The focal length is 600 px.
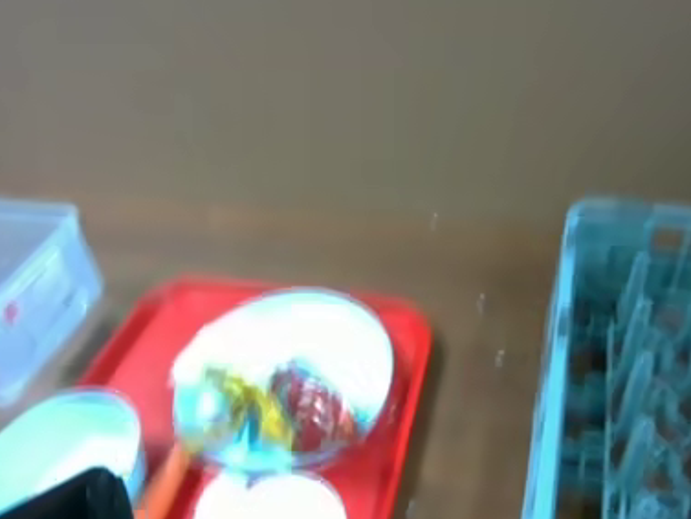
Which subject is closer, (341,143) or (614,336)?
(614,336)

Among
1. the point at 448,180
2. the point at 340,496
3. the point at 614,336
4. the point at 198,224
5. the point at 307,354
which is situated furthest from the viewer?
the point at 198,224

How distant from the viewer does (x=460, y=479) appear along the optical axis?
0.433 m

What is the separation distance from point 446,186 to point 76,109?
439 mm

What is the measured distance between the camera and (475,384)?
495 mm

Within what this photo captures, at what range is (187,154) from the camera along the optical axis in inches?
28.50

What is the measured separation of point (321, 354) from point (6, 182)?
56.7 centimetres

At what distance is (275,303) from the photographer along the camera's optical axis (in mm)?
574

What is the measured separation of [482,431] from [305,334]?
187 millimetres

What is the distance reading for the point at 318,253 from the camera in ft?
2.147

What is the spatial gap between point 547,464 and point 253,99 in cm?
47.9

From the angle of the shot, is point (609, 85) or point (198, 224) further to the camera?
point (198, 224)

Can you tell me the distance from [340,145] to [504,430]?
0.350 m

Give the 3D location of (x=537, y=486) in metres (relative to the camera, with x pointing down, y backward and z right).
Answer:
(0.126, -0.317, 0.107)

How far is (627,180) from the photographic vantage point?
0.580 metres

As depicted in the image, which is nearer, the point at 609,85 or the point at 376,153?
the point at 609,85

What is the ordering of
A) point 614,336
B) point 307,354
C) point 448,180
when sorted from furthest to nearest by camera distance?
point 448,180 → point 307,354 → point 614,336

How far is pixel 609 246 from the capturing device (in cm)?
50.0

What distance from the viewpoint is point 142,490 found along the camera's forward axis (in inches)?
17.47

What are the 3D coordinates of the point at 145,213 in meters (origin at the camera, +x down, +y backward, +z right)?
(-0.056, -0.760, -0.243)

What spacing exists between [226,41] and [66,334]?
0.331 m

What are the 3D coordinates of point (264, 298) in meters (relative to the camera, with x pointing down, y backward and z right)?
(0.039, -0.606, -0.079)

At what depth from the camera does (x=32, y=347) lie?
56.7cm
